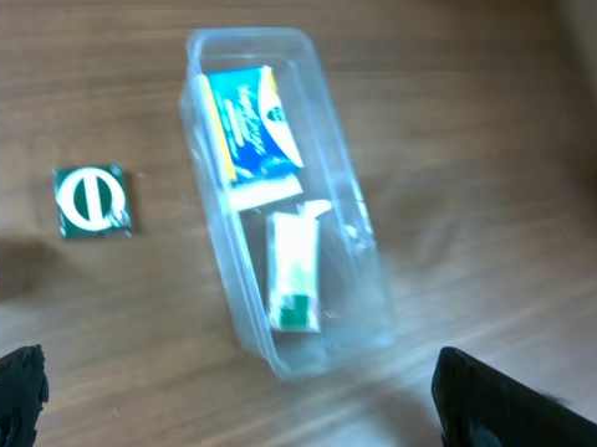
Operator: Determine whether the container at <304, 354> is positioned to the right of the gripper in the frame. (yes/no)
Robot: Yes
Operator: How much space is there between your fingertips and the green box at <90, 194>?
Robot: 31.5 cm in a straight line.
Operator: Teleop check — nudging the hand 40 cm forward, would it still be short of the container at <304, 354>? (yes/no)
Robot: No
